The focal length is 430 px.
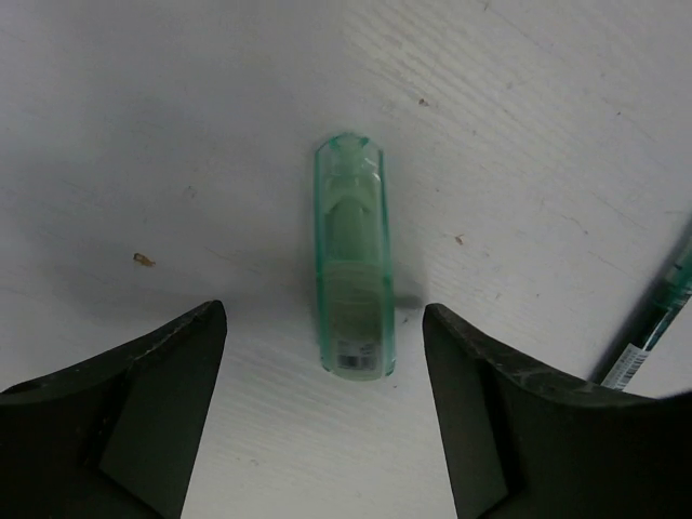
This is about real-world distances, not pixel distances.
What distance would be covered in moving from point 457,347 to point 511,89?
3.02 inches

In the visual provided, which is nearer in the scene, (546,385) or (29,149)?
(546,385)

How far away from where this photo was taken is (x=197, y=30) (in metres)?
0.11

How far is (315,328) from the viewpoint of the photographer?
15.6 centimetres

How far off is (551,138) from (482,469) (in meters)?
0.10

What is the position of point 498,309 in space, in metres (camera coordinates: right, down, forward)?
(0.060, 0.017, 0.159)

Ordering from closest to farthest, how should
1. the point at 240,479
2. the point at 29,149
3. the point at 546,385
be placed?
the point at 546,385, the point at 29,149, the point at 240,479

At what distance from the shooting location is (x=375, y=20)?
0.369 ft

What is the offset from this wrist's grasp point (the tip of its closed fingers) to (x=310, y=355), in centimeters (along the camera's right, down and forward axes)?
(-0.5, 1.8, 1.3)

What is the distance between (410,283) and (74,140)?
0.374ft

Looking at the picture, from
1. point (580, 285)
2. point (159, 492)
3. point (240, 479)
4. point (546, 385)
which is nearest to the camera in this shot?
point (546, 385)

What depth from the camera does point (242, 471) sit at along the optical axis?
7.46 inches

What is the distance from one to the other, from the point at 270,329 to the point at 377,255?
49 mm

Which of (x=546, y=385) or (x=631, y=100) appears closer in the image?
(x=546, y=385)

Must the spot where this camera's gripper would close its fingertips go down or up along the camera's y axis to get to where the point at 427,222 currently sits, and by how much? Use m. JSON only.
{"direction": "up", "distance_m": 0.030}

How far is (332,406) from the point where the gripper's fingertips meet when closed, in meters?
0.05

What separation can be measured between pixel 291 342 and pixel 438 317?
0.06 metres

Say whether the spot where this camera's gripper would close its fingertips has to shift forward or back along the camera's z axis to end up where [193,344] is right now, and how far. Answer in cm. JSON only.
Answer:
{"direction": "back", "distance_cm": 3.1}

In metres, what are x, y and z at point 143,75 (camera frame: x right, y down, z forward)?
(-0.053, -0.051, 0.115)

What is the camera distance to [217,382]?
6.50 inches

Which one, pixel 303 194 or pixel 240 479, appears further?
pixel 240 479

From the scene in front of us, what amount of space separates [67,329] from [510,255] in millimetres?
159

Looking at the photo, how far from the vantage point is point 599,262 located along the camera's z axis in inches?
5.99

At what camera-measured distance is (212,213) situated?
0.439 ft

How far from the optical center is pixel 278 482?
7.65 inches

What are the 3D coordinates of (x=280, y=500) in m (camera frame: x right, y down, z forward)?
(-0.027, 0.112, 0.200)

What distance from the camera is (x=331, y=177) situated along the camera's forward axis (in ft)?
0.42
